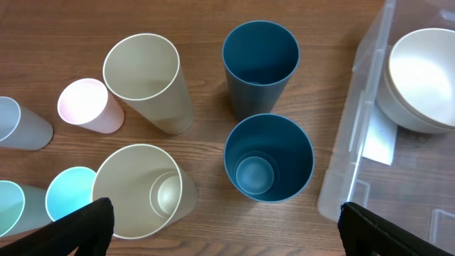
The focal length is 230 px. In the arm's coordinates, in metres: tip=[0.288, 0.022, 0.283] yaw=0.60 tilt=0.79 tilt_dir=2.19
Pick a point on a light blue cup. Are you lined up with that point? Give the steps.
Light blue cup: at (68, 195)
Where the gripper would land if lowered straight down: (231, 209)
Offset right in the picture ≈ -0.240 m
Offset up in the picture ≈ 0.016 m
Picture right, in the arm's axes = (cos(yaw), sin(yaw)) = (cos(0.60), sin(0.60)) = (0.825, 0.565)
Picture up, in the arm's axes = (-sin(yaw), cos(yaw)) = (-0.565, 0.825)
Move = offset right * picture right + offset up * picture up = -0.240 * (0.825, 0.565) + 0.016 * (-0.565, 0.825) = (-0.207, -0.122) m
Goal = tip + move = (0.288, 0.022) + (-0.207, -0.122) = (0.081, -0.100) m
Distance to move = sqrt((-0.207)^2 + (-0.122)^2) = 0.240 m
Lined up (within 0.02 m)? 0.240 >= 0.02, so no
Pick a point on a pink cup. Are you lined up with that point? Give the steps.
Pink cup: at (89, 109)
Where the gripper would land if lowered straight down: (231, 209)
Offset right in the picture ≈ -0.227 m
Offset up in the picture ≈ 0.148 m
Picture right, in the arm's axes = (cos(yaw), sin(yaw)) = (cos(0.60), sin(0.60)) = (0.825, 0.565)
Picture up, in the arm's axes = (-sin(yaw), cos(yaw)) = (-0.565, 0.825)
Move = offset right * picture right + offset up * picture up = -0.227 * (0.825, 0.565) + 0.148 * (-0.565, 0.825) = (-0.271, -0.006) m
Goal = tip + move = (0.288, 0.022) + (-0.271, -0.006) = (0.017, 0.016) m
Distance to move = sqrt((-0.271)^2 + (-0.006)^2) = 0.271 m
Lined up (within 0.02 m)? 0.271 >= 0.02, so no
